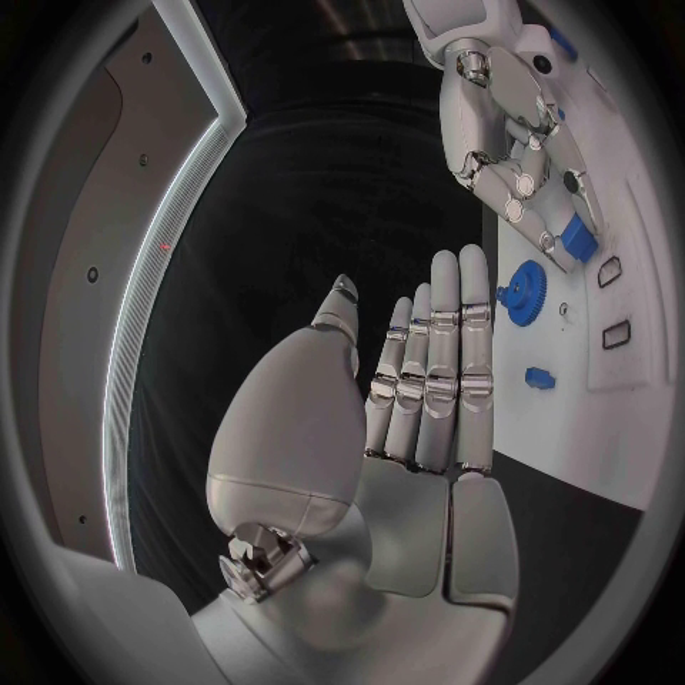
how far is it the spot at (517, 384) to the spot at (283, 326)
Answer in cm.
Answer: 66.1 cm.
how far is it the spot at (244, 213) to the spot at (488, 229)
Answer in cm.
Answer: 103.5 cm.
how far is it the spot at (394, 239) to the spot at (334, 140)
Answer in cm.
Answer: 62.0 cm.
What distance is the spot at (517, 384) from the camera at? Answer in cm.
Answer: 16.0 cm.
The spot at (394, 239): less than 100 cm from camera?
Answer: Yep.
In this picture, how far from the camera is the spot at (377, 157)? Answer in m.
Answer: 0.727 m.
